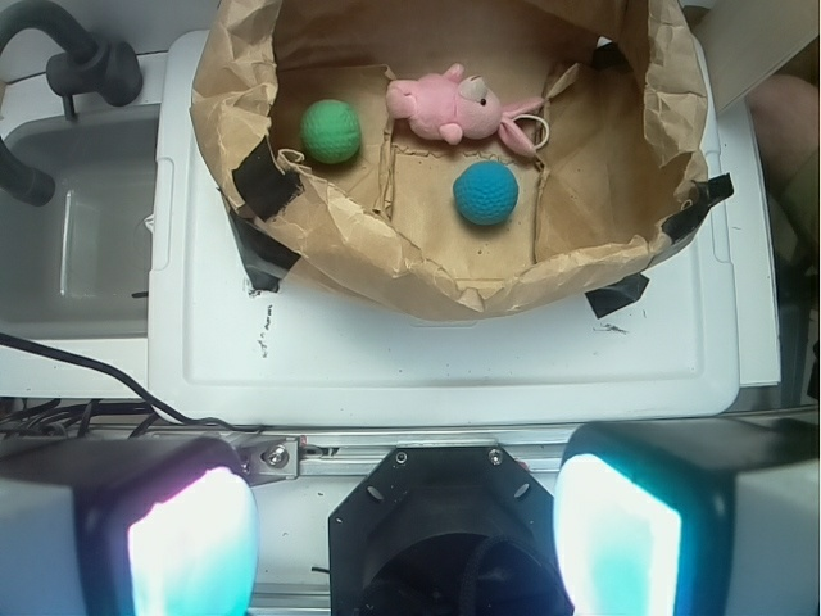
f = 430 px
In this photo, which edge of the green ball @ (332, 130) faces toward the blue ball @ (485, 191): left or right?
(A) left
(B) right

B

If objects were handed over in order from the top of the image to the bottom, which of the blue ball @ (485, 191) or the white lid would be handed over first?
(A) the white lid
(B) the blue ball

B

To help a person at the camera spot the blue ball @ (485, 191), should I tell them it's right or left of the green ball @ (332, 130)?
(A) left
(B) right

B

